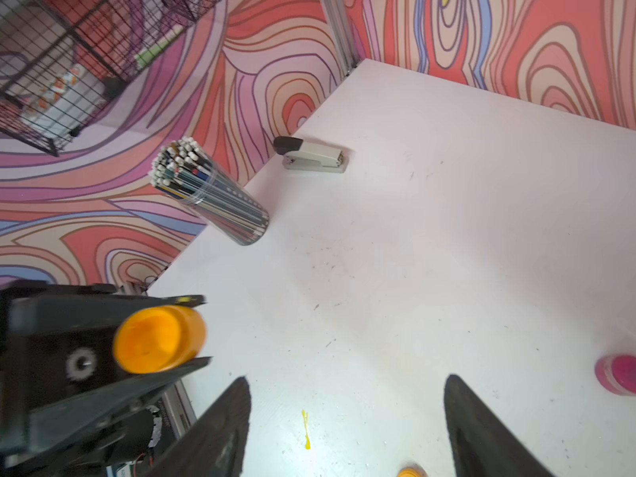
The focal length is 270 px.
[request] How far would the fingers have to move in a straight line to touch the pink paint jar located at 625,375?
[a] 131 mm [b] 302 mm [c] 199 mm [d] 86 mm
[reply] b
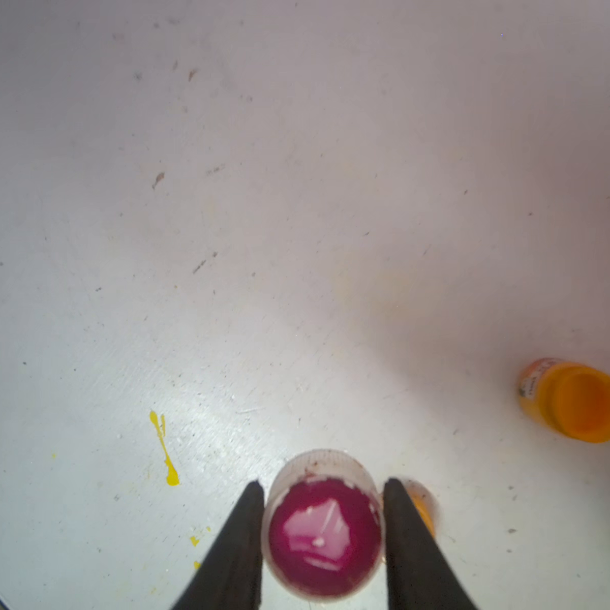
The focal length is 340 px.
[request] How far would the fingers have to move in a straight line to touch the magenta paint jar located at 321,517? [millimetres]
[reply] 14 mm
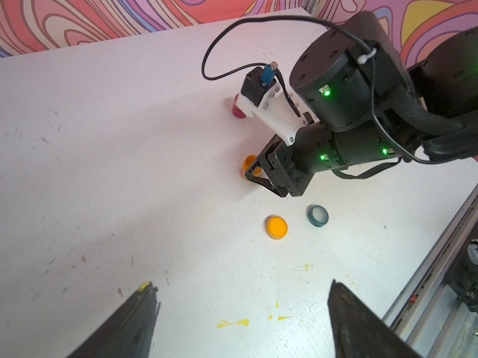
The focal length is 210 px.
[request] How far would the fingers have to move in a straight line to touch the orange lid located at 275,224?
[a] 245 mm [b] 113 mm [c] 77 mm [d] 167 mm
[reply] a
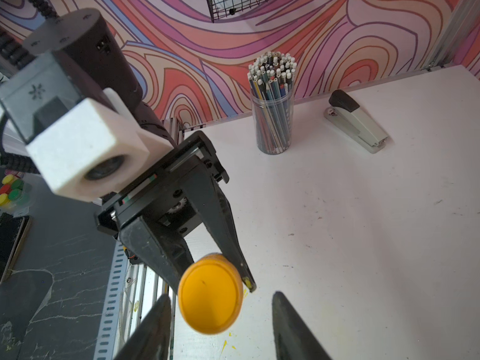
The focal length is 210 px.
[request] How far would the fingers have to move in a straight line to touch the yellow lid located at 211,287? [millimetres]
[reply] 13 mm
